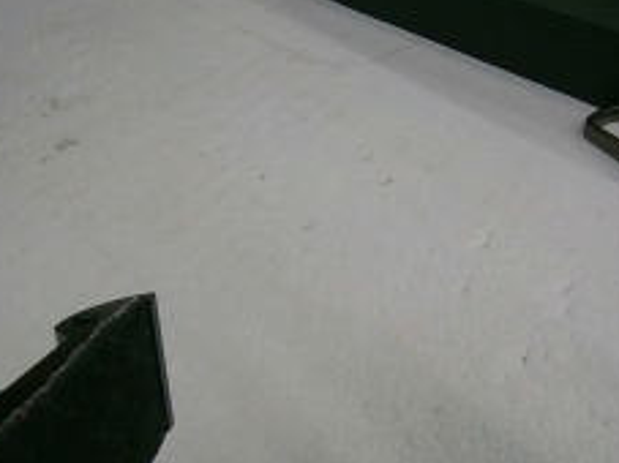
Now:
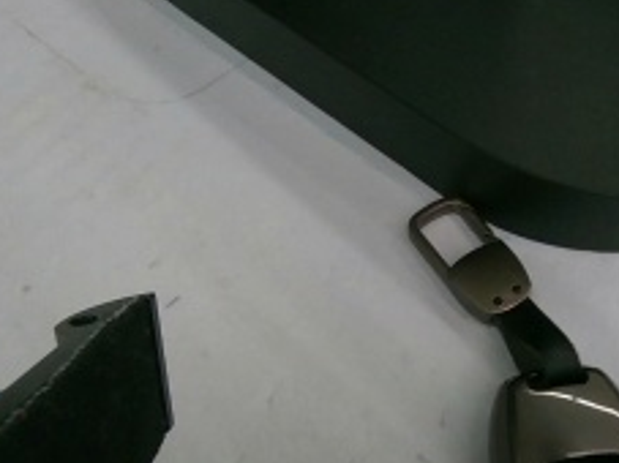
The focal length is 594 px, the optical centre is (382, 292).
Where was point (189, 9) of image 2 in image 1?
[370, 8]
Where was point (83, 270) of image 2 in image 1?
[308, 164]
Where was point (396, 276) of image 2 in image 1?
[579, 160]
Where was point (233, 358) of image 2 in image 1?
[447, 215]
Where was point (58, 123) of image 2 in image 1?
[274, 79]
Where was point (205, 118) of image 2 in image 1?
[393, 72]
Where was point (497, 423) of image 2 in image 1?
out of view
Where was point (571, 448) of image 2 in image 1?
out of view
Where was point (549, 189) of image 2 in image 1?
out of view
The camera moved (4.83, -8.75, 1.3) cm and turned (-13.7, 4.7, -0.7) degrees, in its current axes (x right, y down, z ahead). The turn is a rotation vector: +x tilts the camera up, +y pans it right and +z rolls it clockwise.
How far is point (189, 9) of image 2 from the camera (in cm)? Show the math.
Match in image 1: (370, 8)
Lens distortion: small
Without the rotation = (370, 8) rotated by (13.7, -4.7, 0.7) degrees = (320, -196)
Disparity in y = -196 − 9 = -205 px
Pixels from centre = -196 − 292 = -488 px
Depth = (focal length × move down − pixels from centre × move ahead) / disparity = (594 × (-8.75) − (-488) × 1.3) / (-205) = (-5197.5 − (-634.4)) / (-205) = -4563.1 / (-205) = 22.3 cm
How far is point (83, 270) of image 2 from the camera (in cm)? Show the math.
Match in image 1: (308, 164)
Lens distortion: small
Without the rotation = (308, 164) rotated by (13.7, -4.7, 0.7) degrees = (252, -1)
Disparity in y = -1 − 270 = -271 px
Pixels from centre = -1 − 292 = -293 px
Depth = (focal length × move down − pixels from centre × move ahead) / disparity = (594 × (-8.75) − (-293) × 1.3) / (-271) = (-5197.5 − (-380.9)) / (-271) = -4816.6 / (-271) = 17.8 cm
